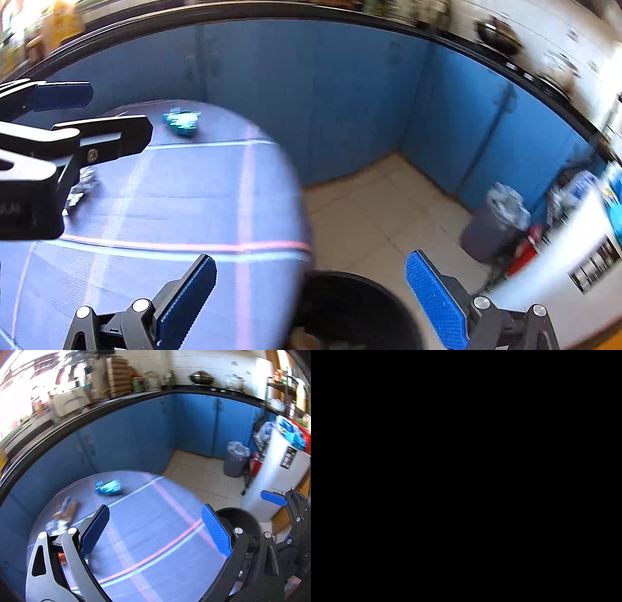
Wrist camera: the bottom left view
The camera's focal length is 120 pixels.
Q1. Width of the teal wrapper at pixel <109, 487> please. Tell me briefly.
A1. Just about 1.5 in.

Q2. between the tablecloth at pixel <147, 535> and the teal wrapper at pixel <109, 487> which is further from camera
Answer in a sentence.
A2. The teal wrapper lies farther out.

